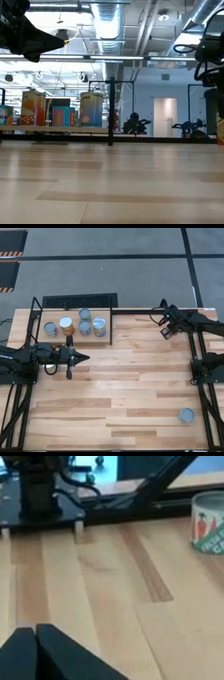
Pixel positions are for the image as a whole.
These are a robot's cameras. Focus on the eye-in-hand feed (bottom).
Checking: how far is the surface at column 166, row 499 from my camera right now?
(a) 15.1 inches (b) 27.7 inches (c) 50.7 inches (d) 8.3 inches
(b) 27.7 inches
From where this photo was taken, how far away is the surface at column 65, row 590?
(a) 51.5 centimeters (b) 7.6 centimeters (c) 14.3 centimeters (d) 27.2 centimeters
(a) 51.5 centimeters
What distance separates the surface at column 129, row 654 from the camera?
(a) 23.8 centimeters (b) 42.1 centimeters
(b) 42.1 centimeters
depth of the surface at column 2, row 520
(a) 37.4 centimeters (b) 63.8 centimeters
(b) 63.8 centimeters
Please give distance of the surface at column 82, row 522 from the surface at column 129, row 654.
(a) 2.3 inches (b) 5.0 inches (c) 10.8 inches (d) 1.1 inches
(c) 10.8 inches
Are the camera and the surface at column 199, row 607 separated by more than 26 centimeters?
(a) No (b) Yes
(b) Yes
